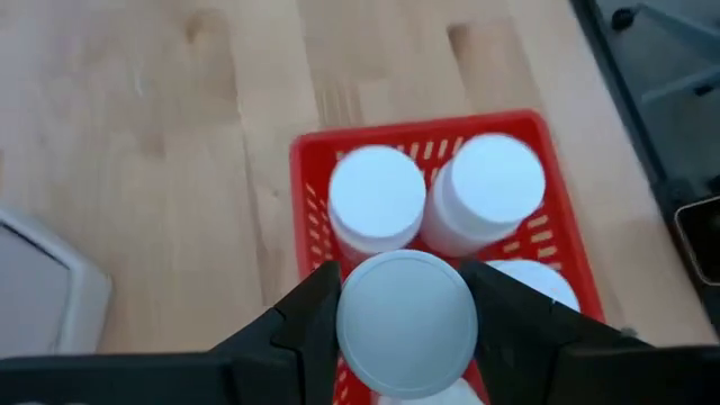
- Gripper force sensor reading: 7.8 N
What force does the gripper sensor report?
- 7.8 N
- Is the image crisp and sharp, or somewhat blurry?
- Somewhat blurry
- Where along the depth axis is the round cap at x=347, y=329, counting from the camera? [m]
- around 0.086 metres
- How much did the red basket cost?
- The photo can't tell
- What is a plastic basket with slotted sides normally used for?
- Holding and carrying items
